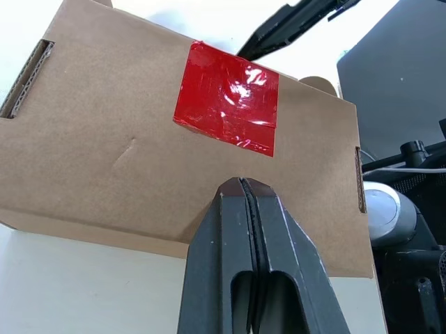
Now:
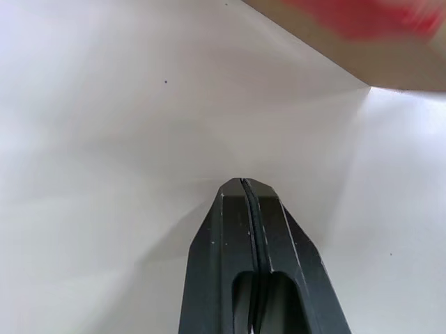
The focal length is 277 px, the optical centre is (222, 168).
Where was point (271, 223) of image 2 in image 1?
on the gripper
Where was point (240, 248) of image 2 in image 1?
on the gripper
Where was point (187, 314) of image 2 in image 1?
on the gripper
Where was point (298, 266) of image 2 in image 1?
on the gripper
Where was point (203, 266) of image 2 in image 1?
on the gripper
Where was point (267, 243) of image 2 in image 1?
on the gripper
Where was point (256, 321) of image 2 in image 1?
on the gripper
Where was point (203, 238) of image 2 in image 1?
on the gripper
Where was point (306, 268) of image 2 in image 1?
on the gripper
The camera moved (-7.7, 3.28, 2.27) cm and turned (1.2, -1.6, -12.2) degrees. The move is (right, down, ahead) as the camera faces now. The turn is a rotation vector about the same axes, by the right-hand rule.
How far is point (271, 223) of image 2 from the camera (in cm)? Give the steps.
Same point in image 1: it moves with the camera, so can't triangulate
Depth by eye ≈ 6.8 cm
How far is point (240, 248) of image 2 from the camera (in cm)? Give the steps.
Same point in image 1: it moves with the camera, so can't triangulate
Depth by eye ≈ 6.2 cm
